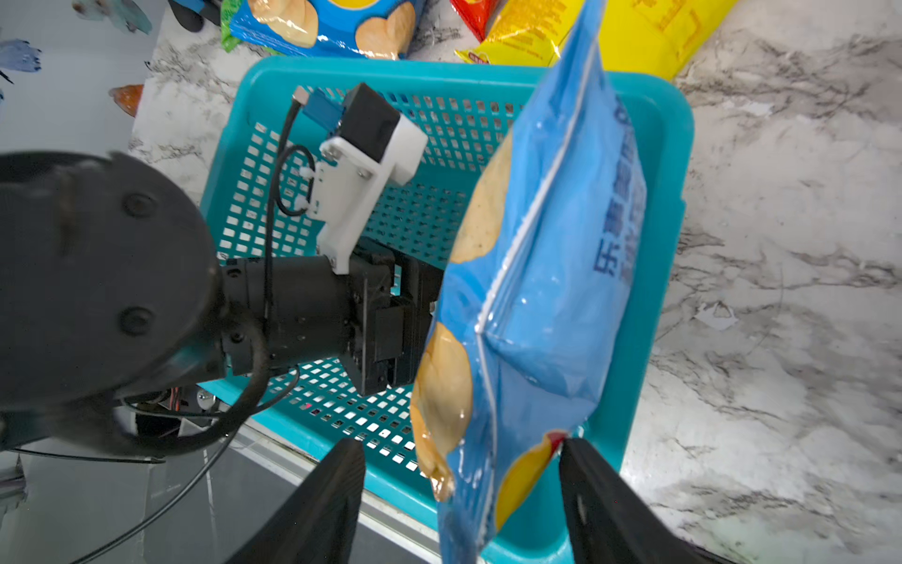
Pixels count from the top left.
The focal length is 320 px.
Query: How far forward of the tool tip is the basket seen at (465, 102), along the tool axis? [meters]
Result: 0.190 meters
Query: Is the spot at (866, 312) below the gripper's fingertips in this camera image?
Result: no
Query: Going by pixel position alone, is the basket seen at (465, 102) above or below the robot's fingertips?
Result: above
